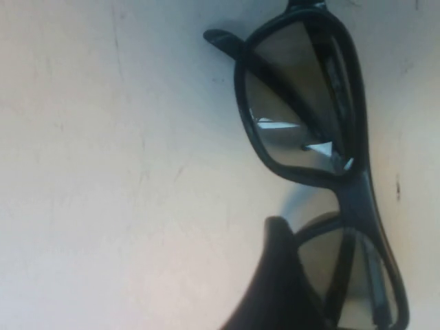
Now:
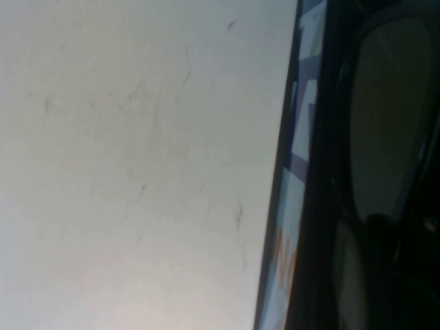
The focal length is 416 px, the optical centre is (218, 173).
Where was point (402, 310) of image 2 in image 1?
on the gripper
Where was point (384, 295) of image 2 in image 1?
on the gripper
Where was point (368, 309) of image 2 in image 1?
on the gripper
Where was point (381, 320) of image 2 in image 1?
on the gripper
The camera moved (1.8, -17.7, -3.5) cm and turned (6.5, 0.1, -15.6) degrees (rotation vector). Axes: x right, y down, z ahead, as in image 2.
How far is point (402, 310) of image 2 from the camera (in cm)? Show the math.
Same point in image 1: it moves with the camera, so can't triangulate
Depth by eye ≈ 7.3 cm
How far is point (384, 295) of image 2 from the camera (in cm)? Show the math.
Same point in image 1: it moves with the camera, so can't triangulate
Depth by eye ≈ 7.8 cm
